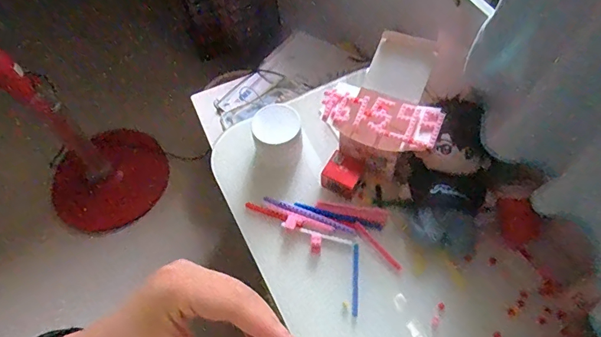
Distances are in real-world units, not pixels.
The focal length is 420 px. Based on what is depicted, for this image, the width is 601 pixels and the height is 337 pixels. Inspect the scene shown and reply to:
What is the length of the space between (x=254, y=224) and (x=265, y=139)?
13.4 centimetres

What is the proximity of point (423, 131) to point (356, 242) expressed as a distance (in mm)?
187

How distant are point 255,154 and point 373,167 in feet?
0.610

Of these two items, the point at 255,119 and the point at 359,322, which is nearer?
the point at 359,322

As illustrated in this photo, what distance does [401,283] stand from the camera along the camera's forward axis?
0.592 m

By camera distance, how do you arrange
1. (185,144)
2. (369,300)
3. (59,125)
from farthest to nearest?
(185,144)
(369,300)
(59,125)

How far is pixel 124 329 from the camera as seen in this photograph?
0.235m

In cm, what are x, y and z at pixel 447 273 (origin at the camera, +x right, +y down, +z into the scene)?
(20.3, 14.6, 58.8)

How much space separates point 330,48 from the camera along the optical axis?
107.7 centimetres

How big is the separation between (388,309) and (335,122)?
273 mm

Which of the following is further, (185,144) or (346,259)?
(185,144)

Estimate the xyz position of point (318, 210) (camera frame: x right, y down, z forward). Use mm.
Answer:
(27, 64, 646)

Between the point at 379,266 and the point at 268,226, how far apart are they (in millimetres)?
176

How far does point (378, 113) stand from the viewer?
0.619 metres

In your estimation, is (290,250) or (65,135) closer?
(65,135)

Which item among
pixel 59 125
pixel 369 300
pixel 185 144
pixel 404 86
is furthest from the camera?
pixel 185 144

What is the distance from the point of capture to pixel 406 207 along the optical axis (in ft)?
2.047

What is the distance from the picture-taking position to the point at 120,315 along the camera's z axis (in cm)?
23.5

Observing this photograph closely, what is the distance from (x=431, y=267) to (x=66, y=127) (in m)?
0.520

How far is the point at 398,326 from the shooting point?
565 millimetres

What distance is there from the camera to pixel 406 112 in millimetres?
609

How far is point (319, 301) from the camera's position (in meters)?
0.595

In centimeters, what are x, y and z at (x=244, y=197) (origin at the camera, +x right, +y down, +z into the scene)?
(-8.9, 4.5, 67.1)
